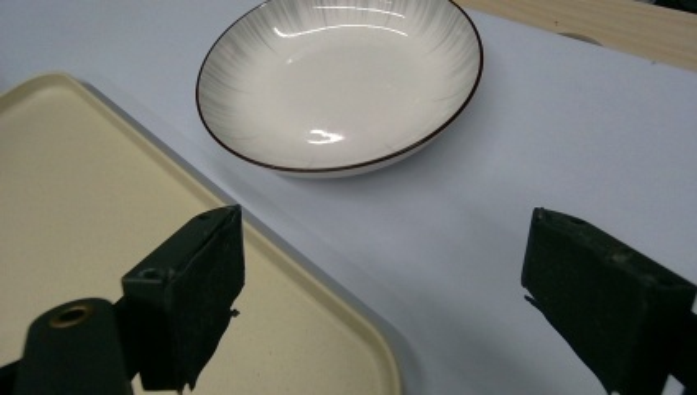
1. How far does the camera sit from the plate at (339, 86)? Answer in cm. Use a full sentence.
Measured from the camera, the plate at (339, 86) is 25.6cm away.
2. Which is the more faraway one, pixel (526, 188) or pixel (462, 354)? Use a full sentence.
Depth comparison of pixel (526, 188) and pixel (462, 354): the farther is pixel (526, 188).
3. Can you estimate how far the plate at (339, 86) is from pixel (124, 130)? Answer in cm. Use a full sentence.
A string stretched from pixel (124, 130) to the plate at (339, 86) would measure 16.0cm.
4. Can you see whether pixel (166, 306) or pixel (124, 130) is farther from the camera? Use a full sentence.
Comparing how far pixel (166, 306) and pixel (124, 130) are from the camera, the farther is pixel (124, 130).
5. Give me the depth of pixel (217, 71). Answer in cm. Use a full sentence.
Pixel (217, 71) sits 24.6cm from the camera.
